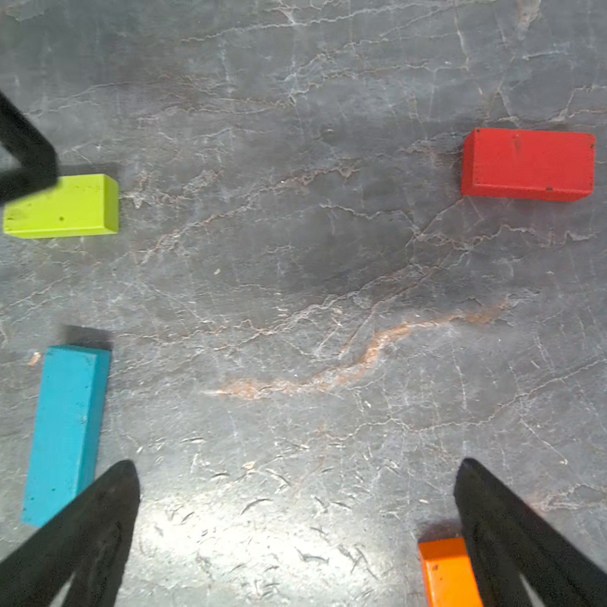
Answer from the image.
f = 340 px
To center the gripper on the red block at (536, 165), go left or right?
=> right
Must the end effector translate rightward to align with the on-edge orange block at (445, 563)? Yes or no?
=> yes
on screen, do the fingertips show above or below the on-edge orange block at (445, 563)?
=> above
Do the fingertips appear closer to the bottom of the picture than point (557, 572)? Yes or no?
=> no
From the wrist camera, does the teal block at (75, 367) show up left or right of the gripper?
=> left
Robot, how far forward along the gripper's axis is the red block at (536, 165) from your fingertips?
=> 125 millimeters
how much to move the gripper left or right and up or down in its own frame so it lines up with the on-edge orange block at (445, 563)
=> right: 73 millimeters, down: 99 millimeters
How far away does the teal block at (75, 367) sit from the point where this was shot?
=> 187 millimeters
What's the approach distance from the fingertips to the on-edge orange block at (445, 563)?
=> 33 millimeters
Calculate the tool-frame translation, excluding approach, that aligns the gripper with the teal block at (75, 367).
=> left: 124 millimeters, down: 29 millimeters
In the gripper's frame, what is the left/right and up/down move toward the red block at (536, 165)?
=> right: 123 millimeters, up: 65 millimeters
